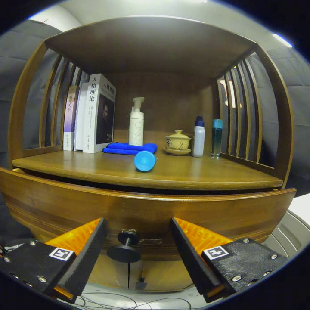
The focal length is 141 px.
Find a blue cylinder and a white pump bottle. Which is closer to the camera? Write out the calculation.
Blue cylinder: at (145, 160), depth ≈ 20.4 cm
White pump bottle: at (136, 123), depth ≈ 40.9 cm
Depths: 20.4 < 40.9
Closer: blue cylinder
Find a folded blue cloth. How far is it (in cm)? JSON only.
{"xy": [124, 148], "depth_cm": 37.9}
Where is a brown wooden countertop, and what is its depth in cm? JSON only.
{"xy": [202, 174], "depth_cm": 20.7}
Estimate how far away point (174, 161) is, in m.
0.31
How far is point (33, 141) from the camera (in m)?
0.72
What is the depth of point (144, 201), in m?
0.13
